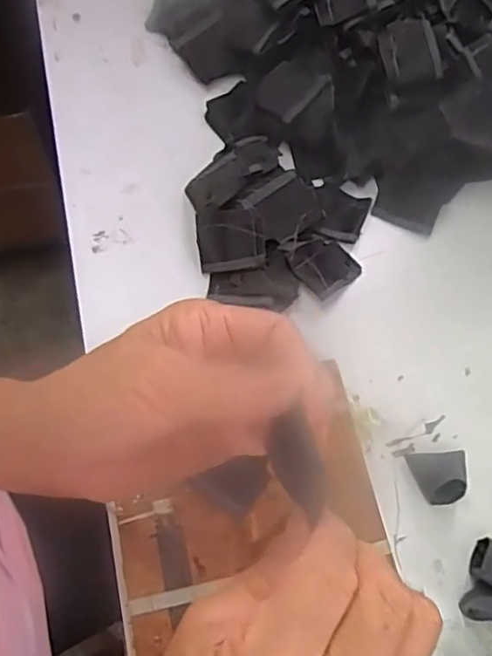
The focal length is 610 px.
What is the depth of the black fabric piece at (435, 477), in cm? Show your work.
Opposite edges: (404, 457), (466, 457)
Physical size ≈ 4.5 cm
Apparent size = 466 - 404 = 62 px
Distance = focal length * physical size / apparent size = 610 * 4.5 / 62 = 44.3 cm
